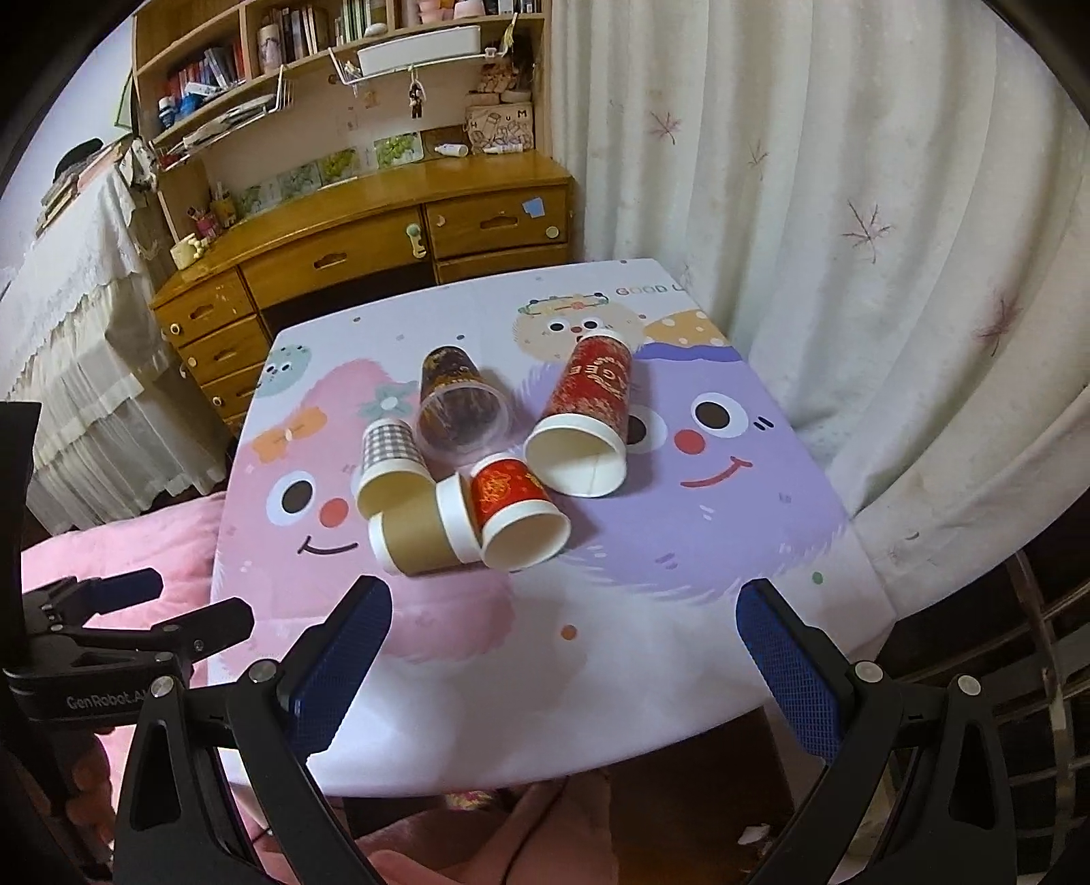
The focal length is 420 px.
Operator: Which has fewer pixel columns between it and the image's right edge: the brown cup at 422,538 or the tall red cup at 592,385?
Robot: the tall red cup
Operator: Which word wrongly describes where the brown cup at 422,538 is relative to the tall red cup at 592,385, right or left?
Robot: right
